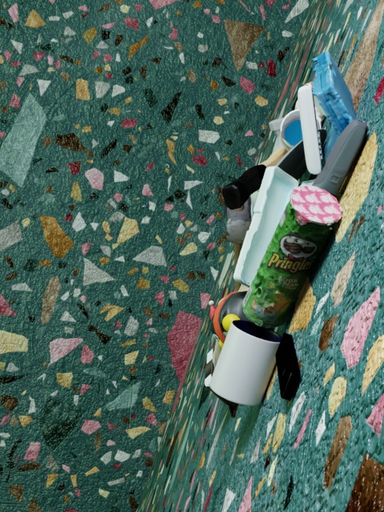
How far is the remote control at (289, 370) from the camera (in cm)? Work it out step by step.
Edge pixels: (283, 333), (292, 398)
Real span parallel to the image plane ≈ 8.1 cm
Apparent span = √((292 - 283)² + (398 - 333)²) = 66 px
Focal length ≈ 690 px
Depth = focal length · real span / apparent span = 690 · 8.1 / 66 = 84.7 cm
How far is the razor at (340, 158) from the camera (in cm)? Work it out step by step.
Edge pixels: (363, 121), (326, 190)
Real span parallel to the image plane ≈ 10.4 cm
Apparent span = √((363 - 326)² + (190 - 121)²) = 78 px
Depth = focal length · real span / apparent span = 690 · 10.4 / 78 = 92.0 cm
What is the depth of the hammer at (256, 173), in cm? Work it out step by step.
Edge pixels: (300, 122), (226, 206)
Real span parallel to the image plane ≈ 20.8 cm
Apparent span = √((300 - 226)² + (206 - 122)²) = 112 px
Depth = focal length · real span / apparent span = 690 · 20.8 / 112 = 128.1 cm
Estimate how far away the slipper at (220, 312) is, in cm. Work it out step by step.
Edge pixels: (245, 290), (213, 362)
Real span parallel to the image plane ≈ 14.6 cm
Apparent span = √((245 - 213)² + (362 - 290)²) = 79 px
Depth = focal length · real span / apparent span = 690 · 14.6 / 79 = 127.5 cm
